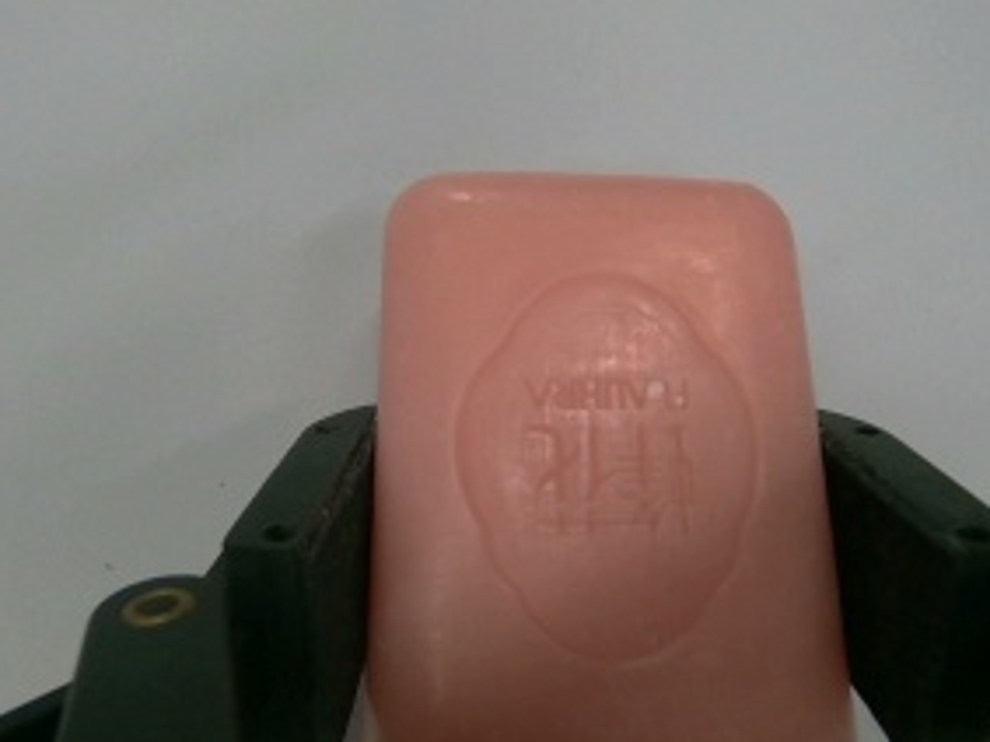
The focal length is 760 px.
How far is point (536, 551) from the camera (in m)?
0.08
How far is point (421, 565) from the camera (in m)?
0.08
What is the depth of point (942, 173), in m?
0.13
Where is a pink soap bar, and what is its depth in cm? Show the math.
Location: (606, 670)
Endpoints: (376, 503), (823, 503)
Size in the image = 823 - 376 = 447 px
Actual size ≈ 4.8 cm
Depth = focal length · actual size / size in the image = 760 · 4.8 / 447 = 8.2 cm
